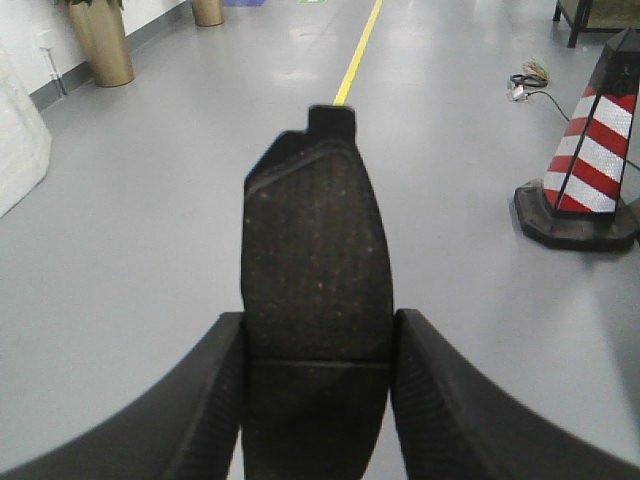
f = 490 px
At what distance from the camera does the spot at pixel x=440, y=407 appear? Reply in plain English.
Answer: The camera is 0.08 metres from the spot at pixel x=440, y=407.
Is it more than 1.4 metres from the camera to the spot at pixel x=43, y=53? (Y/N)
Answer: Y.
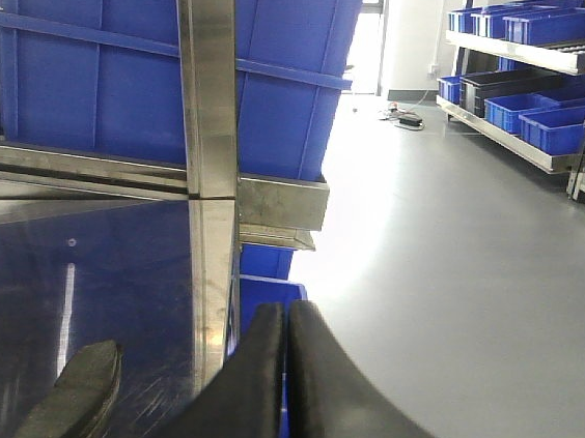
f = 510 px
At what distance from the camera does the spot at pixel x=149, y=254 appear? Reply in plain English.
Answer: The camera is 0.51 metres from the spot at pixel x=149, y=254.
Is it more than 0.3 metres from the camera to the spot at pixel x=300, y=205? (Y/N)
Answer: Y.
